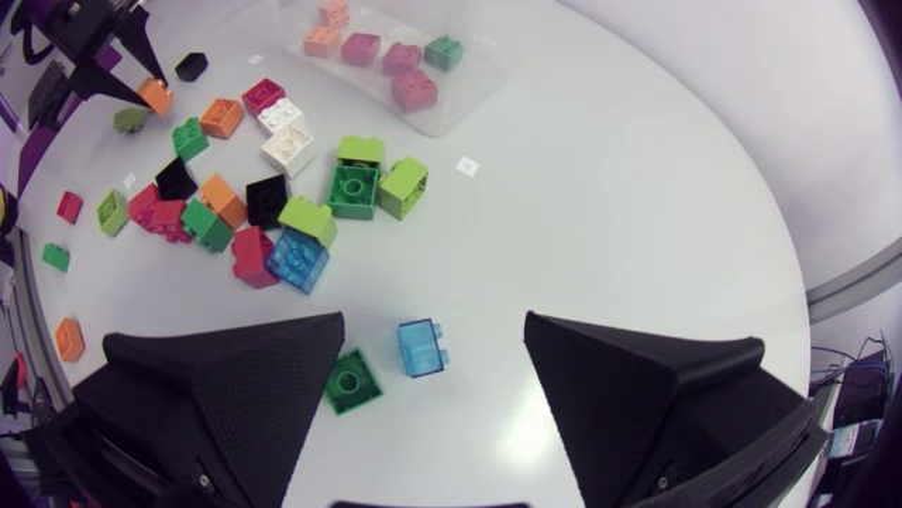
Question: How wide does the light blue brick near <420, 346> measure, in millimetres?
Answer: roughly 23 millimetres

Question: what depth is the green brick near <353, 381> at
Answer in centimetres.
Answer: roughly 17.3 centimetres

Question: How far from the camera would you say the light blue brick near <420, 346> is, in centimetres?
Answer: roughly 17.1 centimetres

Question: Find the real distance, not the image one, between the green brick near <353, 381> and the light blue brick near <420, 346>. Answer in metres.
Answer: roughly 0.048 metres

